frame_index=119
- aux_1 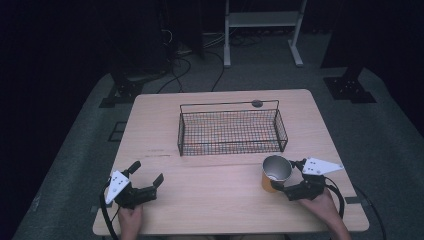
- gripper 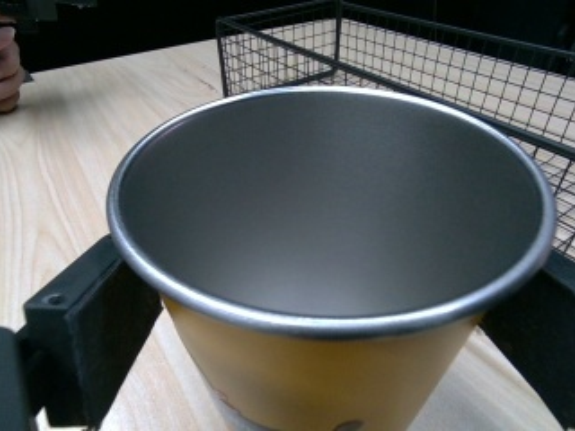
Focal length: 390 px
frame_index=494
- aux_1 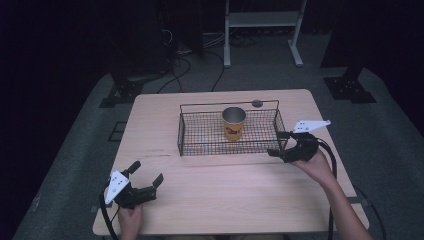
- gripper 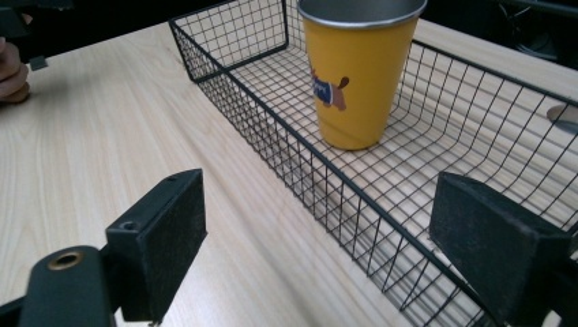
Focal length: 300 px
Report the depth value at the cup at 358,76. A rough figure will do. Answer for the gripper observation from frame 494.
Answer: 20 cm
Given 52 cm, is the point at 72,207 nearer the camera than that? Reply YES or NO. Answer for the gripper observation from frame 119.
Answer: YES
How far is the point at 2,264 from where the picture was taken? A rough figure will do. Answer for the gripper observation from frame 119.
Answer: 22 cm
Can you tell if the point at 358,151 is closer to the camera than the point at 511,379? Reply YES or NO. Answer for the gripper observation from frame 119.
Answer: YES
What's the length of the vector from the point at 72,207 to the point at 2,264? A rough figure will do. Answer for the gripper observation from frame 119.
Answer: 6 cm
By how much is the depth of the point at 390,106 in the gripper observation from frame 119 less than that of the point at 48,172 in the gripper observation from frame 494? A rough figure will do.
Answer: 19 cm
